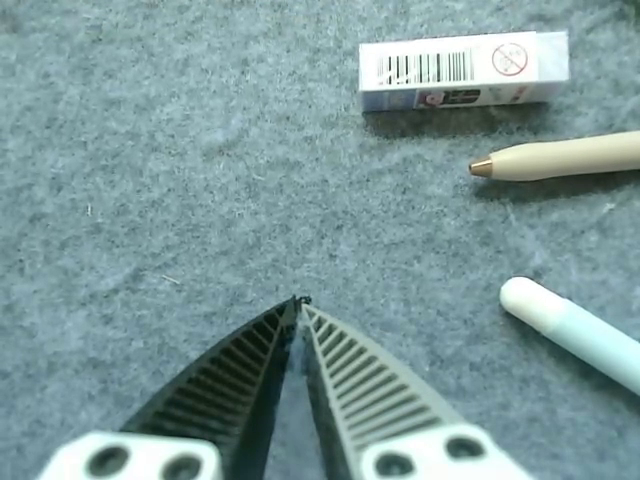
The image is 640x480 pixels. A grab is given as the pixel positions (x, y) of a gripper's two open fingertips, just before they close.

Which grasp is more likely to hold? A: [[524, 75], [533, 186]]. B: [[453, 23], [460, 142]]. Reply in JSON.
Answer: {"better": "B", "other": "finger_hits_object"}

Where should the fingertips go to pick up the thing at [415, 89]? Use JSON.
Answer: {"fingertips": [[452, 26], [456, 140]]}

